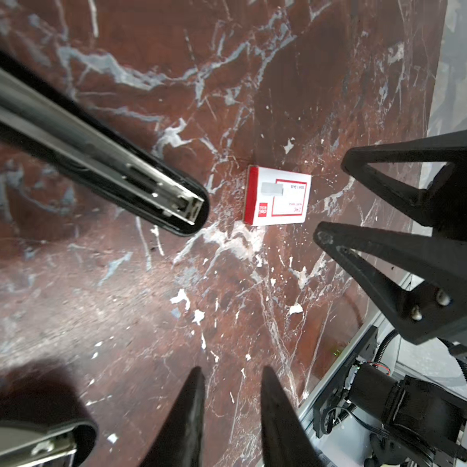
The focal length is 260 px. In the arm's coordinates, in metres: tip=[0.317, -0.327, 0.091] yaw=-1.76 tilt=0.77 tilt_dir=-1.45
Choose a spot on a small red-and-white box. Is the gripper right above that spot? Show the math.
Small red-and-white box: pixel (276, 188)
Going straight down, the gripper lands at: (135, 300)
Gap right in the image ≈ 0.109 m
Gap up in the image ≈ 0.053 m
Image right, in the arm's axes = (cos(yaw), sin(yaw)) = (cos(-1.76), sin(-1.76)) = (-0.188, -0.982)
Image up, in the arm's axes = (-sin(yaw), cos(yaw)) = (0.982, -0.188)
Move = gap right · image right + gap up · image up = 0.109 · (-0.188, -0.982) + 0.053 · (0.982, -0.188) = (0.032, -0.117) m
Target = tip + move = (0.317, -0.327) + (0.032, -0.117) = (0.349, -0.444) m
Length of the move = √(0.032² + (-0.117)²) = 0.121 m
Lined up (within 0.02 m)? 0.121 ≥ 0.02, so no
